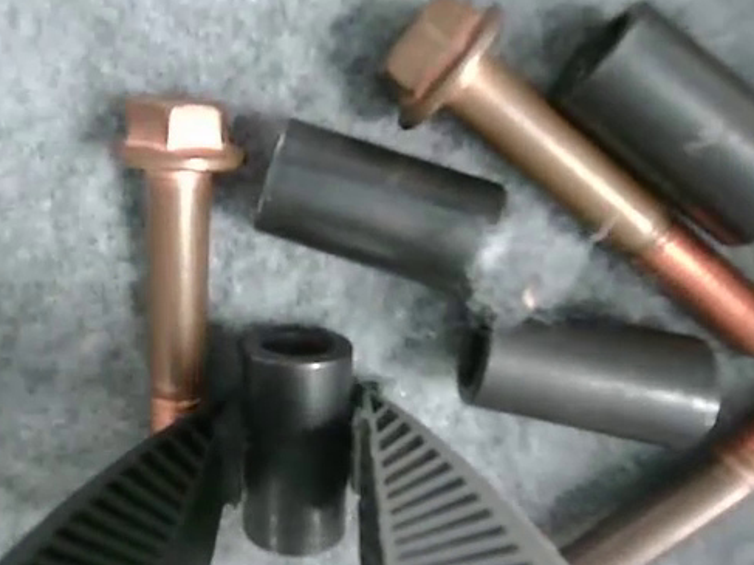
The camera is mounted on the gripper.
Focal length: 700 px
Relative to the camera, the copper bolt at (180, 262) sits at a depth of 109 mm.
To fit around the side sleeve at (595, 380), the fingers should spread 17 mm.
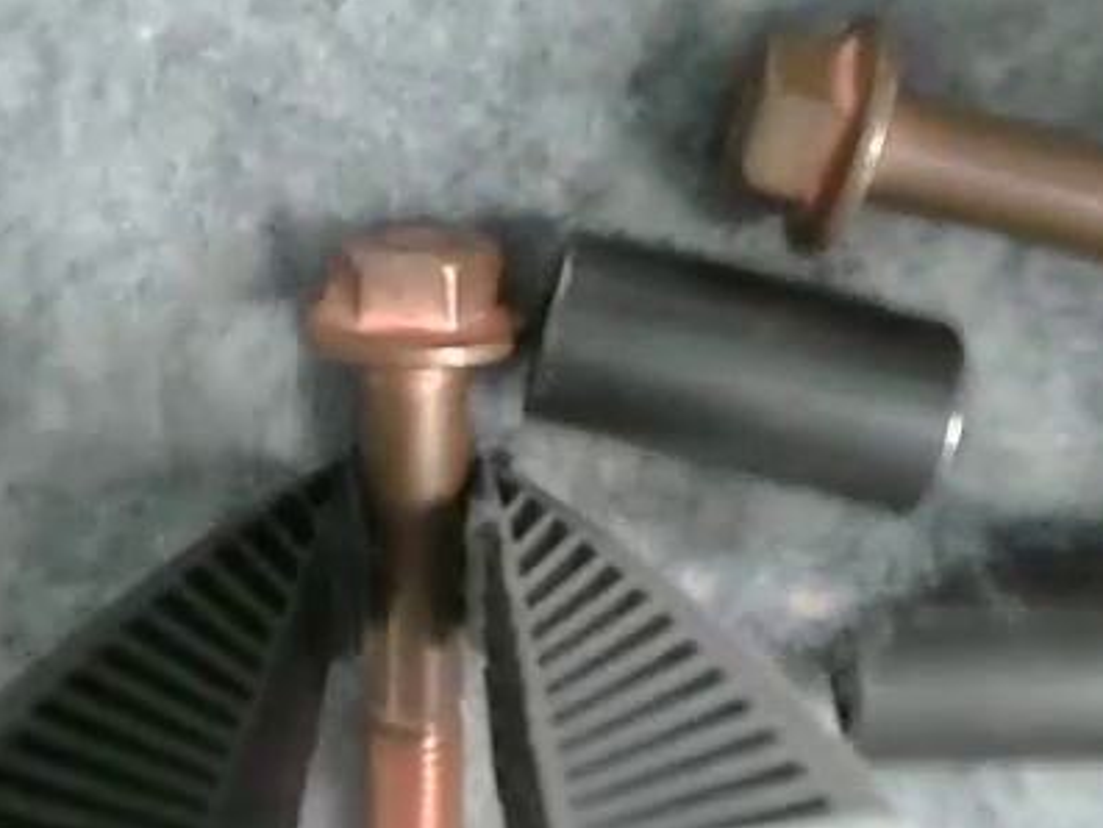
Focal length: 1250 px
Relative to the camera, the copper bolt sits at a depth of 111 mm.
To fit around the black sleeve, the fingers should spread 17 mm.
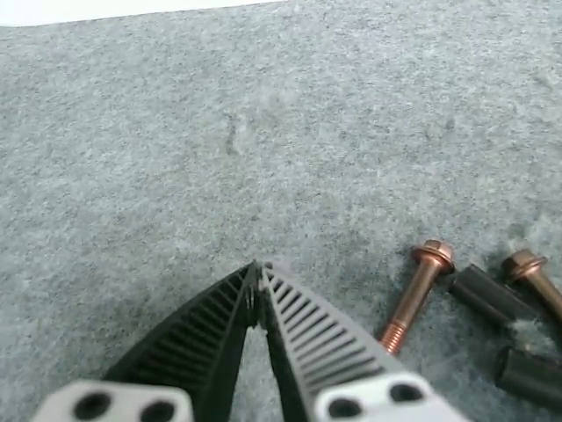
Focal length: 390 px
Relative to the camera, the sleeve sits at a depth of 171 mm.
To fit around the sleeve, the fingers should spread 15 mm.
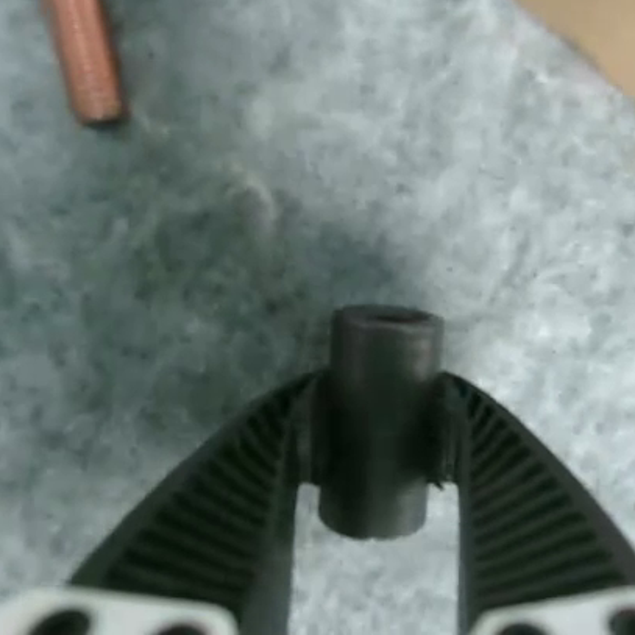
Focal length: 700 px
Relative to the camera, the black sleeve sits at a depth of 106 mm.
